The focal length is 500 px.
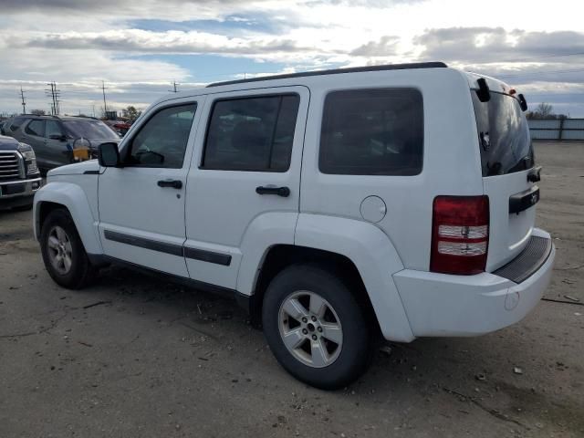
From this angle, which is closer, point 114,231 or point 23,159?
point 114,231

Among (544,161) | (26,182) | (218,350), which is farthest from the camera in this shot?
(544,161)

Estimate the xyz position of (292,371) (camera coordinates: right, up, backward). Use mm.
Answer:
(3, -1023, -3342)

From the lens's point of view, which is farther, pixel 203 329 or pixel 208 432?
pixel 203 329

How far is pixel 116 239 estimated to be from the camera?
444 centimetres

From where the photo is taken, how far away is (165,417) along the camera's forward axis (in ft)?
9.71

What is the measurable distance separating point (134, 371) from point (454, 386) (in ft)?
7.16

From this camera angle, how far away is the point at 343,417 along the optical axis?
2.96 meters

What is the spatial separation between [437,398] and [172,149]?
2.66 metres

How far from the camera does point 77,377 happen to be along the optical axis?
3.41 meters

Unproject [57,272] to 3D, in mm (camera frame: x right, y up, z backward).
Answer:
(-2420, -550, -5145)

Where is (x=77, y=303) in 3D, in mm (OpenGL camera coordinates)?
(-2054, -807, -4773)

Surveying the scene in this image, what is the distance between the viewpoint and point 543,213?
8.62 metres

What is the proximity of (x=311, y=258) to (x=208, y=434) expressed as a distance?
3.96 feet

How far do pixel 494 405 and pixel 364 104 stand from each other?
200cm

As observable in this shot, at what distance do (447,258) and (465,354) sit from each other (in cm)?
141

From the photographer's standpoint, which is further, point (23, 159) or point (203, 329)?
point (23, 159)

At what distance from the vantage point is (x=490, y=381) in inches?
131

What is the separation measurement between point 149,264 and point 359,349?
2047 mm

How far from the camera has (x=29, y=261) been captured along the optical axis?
20.4 ft

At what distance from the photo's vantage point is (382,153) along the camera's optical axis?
287 cm

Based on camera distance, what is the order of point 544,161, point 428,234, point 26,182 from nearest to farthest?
point 428,234 < point 26,182 < point 544,161

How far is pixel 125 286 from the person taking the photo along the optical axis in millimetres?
5238
